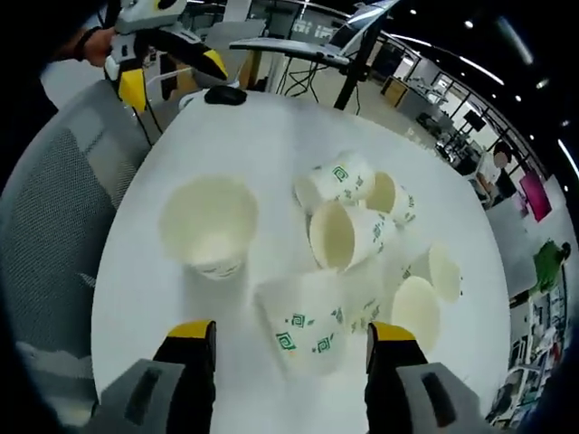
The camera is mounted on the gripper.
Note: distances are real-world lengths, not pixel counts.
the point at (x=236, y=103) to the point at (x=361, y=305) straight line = 43.8cm
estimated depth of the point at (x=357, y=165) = 21.3cm
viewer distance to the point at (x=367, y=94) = 316.6cm
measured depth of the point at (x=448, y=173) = 51.4cm
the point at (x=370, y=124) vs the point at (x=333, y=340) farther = the point at (x=370, y=124)
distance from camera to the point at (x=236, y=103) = 33.2cm
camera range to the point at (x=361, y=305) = 20.1cm
